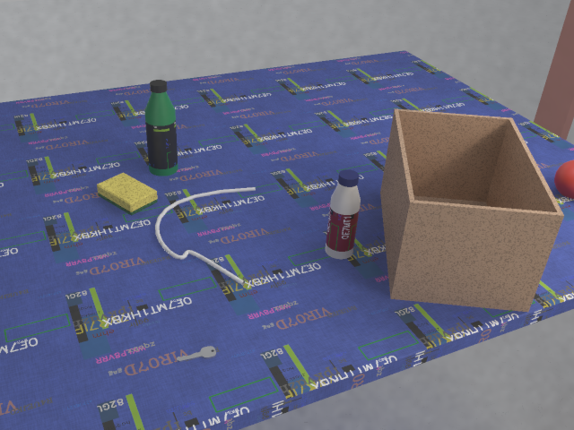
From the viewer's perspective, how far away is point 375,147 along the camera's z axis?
132.2 cm

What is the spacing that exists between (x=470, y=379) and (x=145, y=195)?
1.19 m

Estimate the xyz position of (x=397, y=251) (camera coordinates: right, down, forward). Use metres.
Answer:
(0.158, 0.052, 0.896)

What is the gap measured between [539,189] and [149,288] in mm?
581

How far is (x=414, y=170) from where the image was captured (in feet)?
3.72

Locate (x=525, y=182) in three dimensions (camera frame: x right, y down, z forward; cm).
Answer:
(36.3, -5.0, 96.1)

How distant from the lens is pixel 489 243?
2.805 ft

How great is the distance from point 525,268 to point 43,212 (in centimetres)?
77.2

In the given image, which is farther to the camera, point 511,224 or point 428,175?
point 428,175

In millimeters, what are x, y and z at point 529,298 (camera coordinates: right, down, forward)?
(348, 120, 903)

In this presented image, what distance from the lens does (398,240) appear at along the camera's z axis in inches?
35.28

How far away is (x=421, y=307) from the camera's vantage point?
0.91 meters

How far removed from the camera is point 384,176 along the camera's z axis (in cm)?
113.3

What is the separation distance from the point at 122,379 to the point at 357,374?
29.6cm

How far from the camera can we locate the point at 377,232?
106.3 cm

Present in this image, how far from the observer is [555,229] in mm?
835

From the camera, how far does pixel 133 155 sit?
1.24 meters

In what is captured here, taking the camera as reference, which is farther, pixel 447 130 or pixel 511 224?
pixel 447 130

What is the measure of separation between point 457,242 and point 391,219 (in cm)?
15.2

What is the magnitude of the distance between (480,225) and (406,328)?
17.4 centimetres
